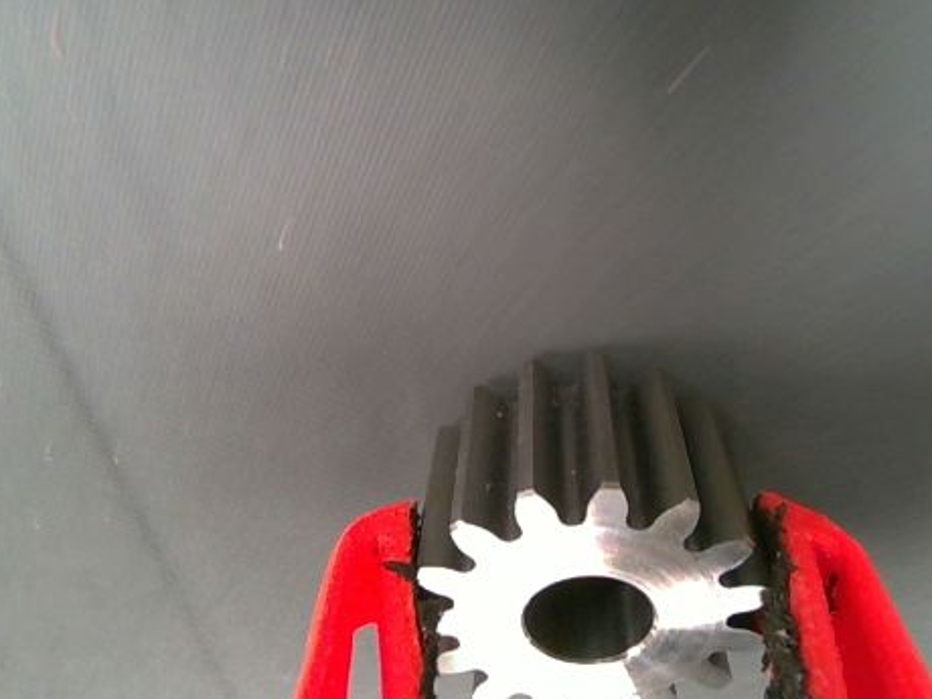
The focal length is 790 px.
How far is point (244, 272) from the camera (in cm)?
9.9
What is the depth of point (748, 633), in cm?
8.9
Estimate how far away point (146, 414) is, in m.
0.112
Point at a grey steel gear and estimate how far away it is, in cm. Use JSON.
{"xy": [586, 529], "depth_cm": 8.2}
